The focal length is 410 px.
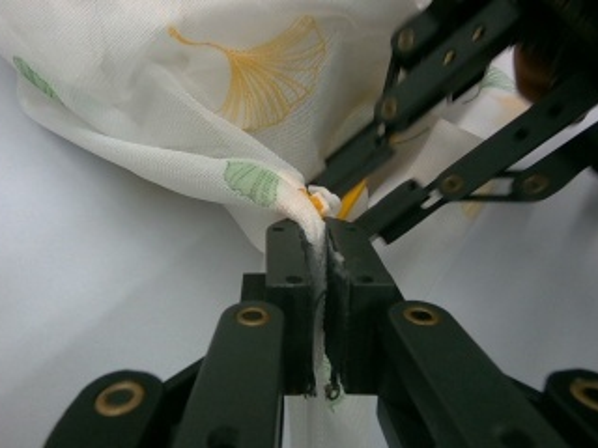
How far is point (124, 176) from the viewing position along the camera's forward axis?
0.192 meters

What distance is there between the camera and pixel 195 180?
116 millimetres

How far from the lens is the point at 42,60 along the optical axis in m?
0.133

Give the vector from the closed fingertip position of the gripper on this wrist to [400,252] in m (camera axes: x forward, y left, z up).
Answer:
(0.081, -0.044, -0.006)

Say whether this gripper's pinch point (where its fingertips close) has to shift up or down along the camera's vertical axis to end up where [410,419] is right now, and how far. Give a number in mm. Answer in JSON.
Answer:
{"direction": "down", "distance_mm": 24}

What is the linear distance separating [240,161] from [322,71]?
2.34 inches

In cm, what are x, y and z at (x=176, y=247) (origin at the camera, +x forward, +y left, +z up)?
(17.6, 5.4, -1.0)

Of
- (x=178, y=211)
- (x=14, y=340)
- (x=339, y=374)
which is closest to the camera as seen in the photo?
(x=339, y=374)

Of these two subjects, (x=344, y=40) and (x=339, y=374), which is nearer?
(x=339, y=374)

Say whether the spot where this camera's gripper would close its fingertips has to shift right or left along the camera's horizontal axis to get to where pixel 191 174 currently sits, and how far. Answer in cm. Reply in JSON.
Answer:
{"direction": "left", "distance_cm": 3.5}

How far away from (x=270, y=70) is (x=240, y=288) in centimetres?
8.8

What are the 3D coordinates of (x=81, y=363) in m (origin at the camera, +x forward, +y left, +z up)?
(0.142, 0.079, -0.050)

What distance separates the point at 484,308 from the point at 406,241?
1.80 inches

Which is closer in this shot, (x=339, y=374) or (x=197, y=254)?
(x=339, y=374)

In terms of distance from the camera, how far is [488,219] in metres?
0.221

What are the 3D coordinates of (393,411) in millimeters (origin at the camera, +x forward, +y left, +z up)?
(70, -16, -32)

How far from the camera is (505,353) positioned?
0.178 m

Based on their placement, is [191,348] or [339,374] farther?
[191,348]

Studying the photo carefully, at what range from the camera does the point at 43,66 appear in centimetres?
13.4

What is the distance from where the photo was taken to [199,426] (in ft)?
0.154

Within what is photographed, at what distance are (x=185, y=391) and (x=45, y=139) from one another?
0.184 meters

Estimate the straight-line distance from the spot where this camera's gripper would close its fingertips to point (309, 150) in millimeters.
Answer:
67

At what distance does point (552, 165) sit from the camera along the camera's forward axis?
125 mm

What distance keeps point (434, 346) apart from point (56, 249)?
160 millimetres

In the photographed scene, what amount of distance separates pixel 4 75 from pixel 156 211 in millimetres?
126

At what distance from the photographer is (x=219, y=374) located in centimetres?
5.6

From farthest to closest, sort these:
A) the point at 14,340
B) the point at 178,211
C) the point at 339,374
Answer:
1. the point at 178,211
2. the point at 14,340
3. the point at 339,374
